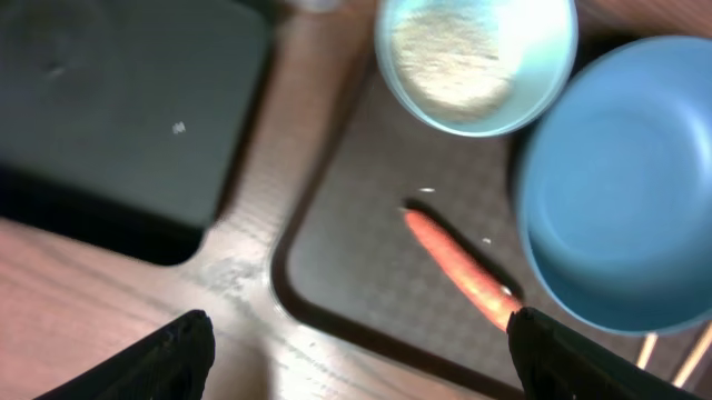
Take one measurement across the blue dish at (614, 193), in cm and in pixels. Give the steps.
True size ≈ 19.0 cm
Edges: (614, 51), (614, 331)
Size in the image = 331 - 51 = 280 px
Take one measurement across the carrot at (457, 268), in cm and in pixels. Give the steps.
True size ≈ 2.2 cm
Edges: (449, 277), (470, 255)
Size in the image = √((470 - 449)² + (277 - 255)²) = 30 px
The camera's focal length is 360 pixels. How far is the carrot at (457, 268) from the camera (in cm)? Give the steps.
Distance = focal length · true size / size in the image = 360 · 2.2 / 30 = 26.4 cm
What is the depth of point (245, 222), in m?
0.27
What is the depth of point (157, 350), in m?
0.07
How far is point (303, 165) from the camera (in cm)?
26.5
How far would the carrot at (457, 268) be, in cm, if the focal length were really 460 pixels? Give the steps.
Distance = focal length · true size / size in the image = 460 · 2.2 / 30 = 33.7 cm
